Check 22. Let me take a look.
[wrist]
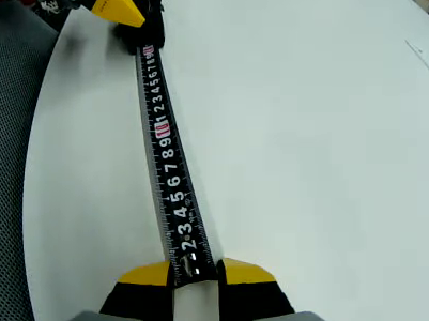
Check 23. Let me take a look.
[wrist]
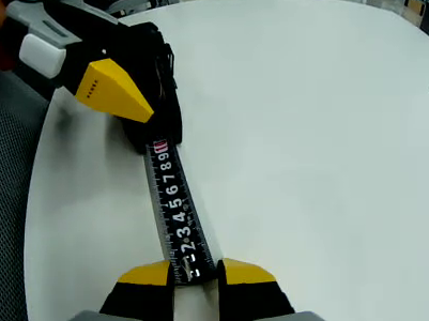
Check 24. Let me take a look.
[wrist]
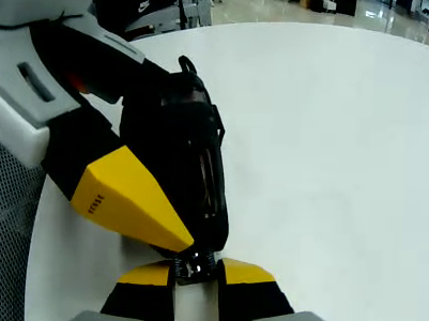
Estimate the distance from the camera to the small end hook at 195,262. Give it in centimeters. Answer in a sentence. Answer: By my estimate, the small end hook at 195,262 is 11.5 centimeters from the camera.
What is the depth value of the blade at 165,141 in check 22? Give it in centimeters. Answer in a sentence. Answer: In camera coordinates, the blade at 165,141 in check 22 has a depth of 15.1 centimeters.
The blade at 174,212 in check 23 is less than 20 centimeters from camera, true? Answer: yep
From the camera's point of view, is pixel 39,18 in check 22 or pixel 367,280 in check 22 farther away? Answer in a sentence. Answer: Measured from the camera, the farther of pixel 367,280 in check 22 and pixel 39,18 in check 22 is pixel 39,18 in check 22.
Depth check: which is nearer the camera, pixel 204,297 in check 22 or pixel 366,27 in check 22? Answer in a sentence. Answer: Depth-wise, of pixel 204,297 in check 22 and pixel 366,27 in check 22, the nearer is pixel 204,297 in check 22.
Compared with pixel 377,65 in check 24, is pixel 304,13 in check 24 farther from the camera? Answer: yep
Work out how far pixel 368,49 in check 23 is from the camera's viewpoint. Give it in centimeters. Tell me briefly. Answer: Pixel 368,49 in check 23 sits 29.6 centimeters from the camera.
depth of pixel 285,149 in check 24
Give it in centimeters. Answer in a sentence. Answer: The camera sees pixel 285,149 in check 24 at a depth of 18.3 centimeters.
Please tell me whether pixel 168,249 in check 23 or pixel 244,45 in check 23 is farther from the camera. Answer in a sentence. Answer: Comparing pixel 244,45 in check 23 and pixel 168,249 in check 23, the more distant object is pixel 244,45 in check 23.
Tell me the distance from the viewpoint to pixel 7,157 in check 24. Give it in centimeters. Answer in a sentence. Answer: The image puts pixel 7,157 in check 24 at a depth of 15.5 centimeters.
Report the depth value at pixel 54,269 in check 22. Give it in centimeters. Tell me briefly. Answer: The camera depth at pixel 54,269 in check 22 is 12.0 centimeters.
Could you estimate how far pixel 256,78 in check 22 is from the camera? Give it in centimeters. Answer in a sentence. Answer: Along the camera's viewing axis, pixel 256,78 in check 22 is 19.4 centimeters out.
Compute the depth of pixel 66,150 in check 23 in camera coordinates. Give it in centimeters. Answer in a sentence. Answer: Along the camera's viewing axis, pixel 66,150 in check 23 is 18.3 centimeters out.
